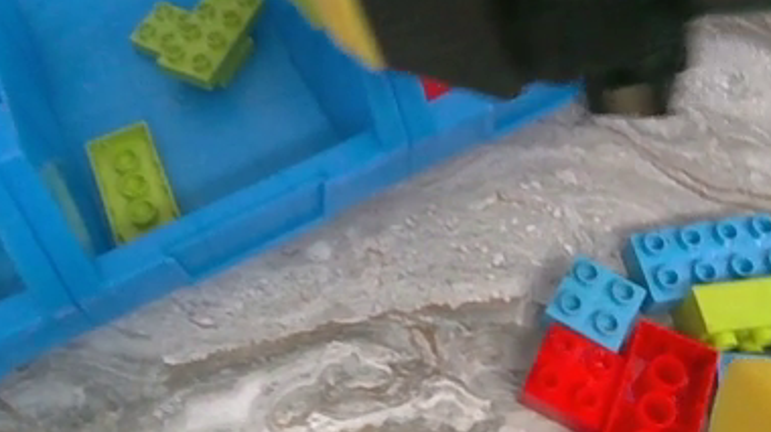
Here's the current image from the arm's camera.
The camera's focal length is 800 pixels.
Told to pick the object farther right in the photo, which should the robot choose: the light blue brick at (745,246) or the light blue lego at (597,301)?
The light blue brick
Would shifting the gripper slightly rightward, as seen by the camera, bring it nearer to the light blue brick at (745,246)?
Yes
